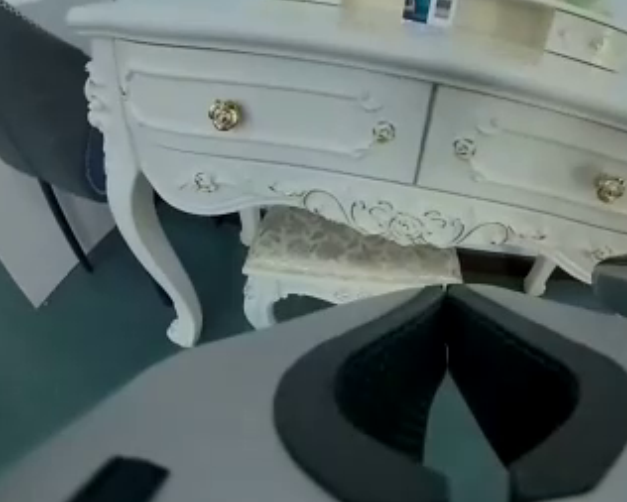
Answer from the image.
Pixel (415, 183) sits 31 centimeters from the camera.
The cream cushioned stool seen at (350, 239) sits 51 centimeters from the camera.
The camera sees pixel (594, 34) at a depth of 26 centimeters.
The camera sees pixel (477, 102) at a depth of 22 centimeters.
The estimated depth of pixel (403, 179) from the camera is 31 centimeters.
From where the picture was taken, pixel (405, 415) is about 10 centimeters away.
